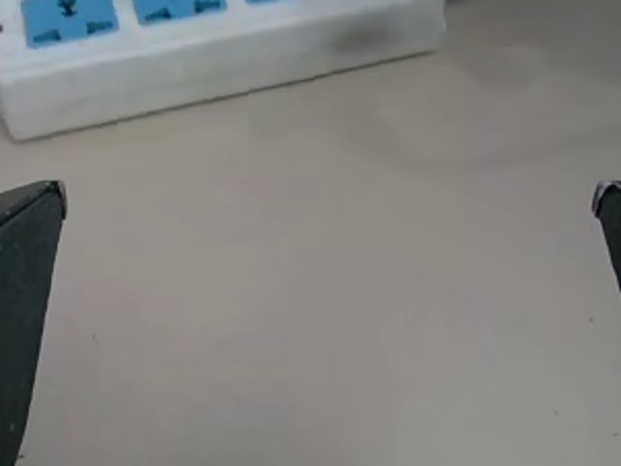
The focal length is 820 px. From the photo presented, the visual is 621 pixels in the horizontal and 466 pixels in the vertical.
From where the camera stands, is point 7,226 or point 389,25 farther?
point 389,25

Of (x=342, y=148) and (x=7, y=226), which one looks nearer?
(x=7, y=226)

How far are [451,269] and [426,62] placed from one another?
0.327ft

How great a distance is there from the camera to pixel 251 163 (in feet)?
0.929

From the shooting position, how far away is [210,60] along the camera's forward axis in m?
0.289

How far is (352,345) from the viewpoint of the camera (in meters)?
0.240

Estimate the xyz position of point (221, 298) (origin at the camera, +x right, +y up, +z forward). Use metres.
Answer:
(-0.027, -0.019, 0.248)

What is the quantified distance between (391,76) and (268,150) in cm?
6.2

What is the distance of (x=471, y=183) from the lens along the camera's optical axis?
281mm

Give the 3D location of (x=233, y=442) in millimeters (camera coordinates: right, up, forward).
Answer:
(-21, -55, 219)

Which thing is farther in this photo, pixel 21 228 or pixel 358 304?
pixel 358 304

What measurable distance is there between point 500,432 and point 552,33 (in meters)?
0.179

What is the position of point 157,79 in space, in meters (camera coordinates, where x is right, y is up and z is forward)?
(-0.055, 0.056, 0.286)

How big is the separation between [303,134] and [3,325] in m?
0.220

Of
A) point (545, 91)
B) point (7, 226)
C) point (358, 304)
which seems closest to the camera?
point (7, 226)

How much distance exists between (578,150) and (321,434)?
14.3cm

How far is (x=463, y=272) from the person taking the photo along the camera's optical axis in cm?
25.8

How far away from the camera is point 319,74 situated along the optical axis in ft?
1.020

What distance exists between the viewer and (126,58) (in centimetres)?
27.7

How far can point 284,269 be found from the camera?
25.6cm

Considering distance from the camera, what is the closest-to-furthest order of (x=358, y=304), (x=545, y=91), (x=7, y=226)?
(x=7, y=226), (x=358, y=304), (x=545, y=91)

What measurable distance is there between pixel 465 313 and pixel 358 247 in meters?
0.039

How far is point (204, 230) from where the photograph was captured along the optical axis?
0.863 ft
